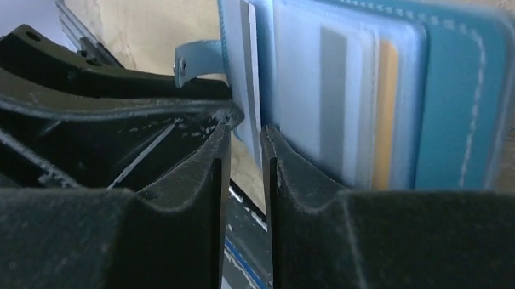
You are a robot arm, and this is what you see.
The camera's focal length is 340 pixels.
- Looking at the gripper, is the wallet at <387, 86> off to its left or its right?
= right
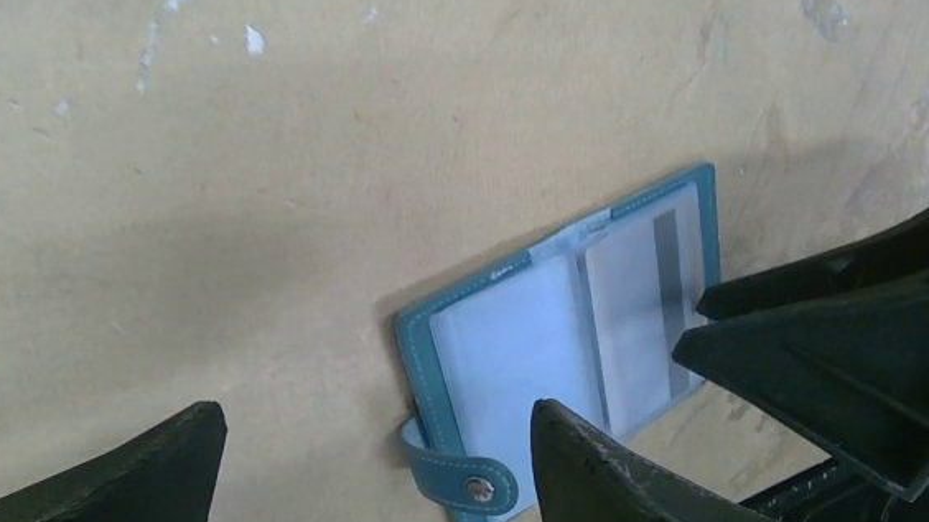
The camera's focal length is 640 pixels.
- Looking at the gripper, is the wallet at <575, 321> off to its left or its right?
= right
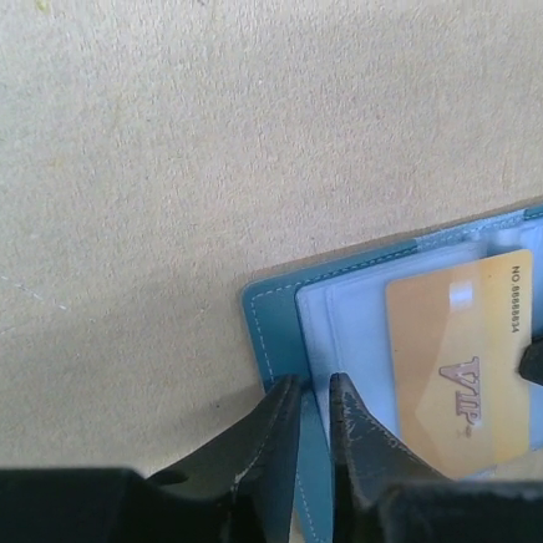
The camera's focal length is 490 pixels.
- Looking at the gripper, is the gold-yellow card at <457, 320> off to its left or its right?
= right
